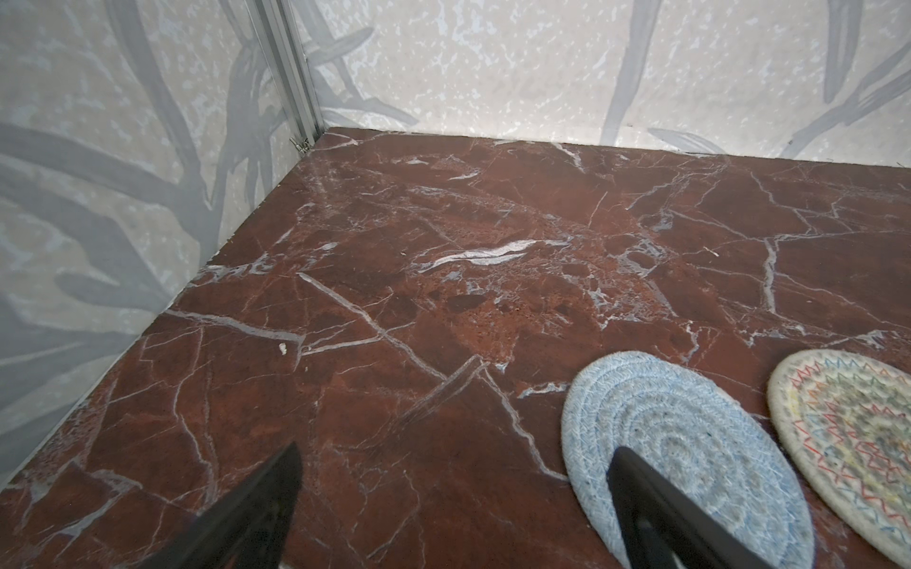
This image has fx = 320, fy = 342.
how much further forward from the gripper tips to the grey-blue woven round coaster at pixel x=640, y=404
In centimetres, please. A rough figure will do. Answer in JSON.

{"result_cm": 6}

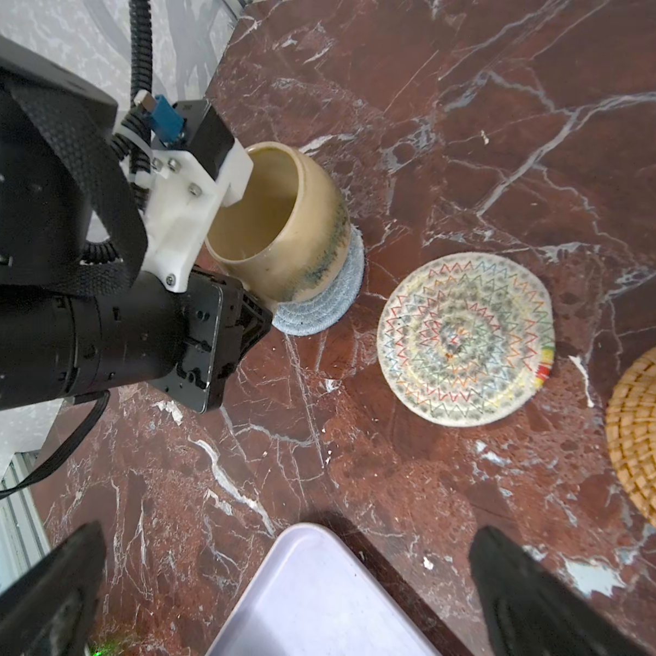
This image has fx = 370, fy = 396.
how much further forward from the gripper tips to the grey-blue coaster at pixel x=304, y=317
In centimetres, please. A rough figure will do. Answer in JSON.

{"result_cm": 22}

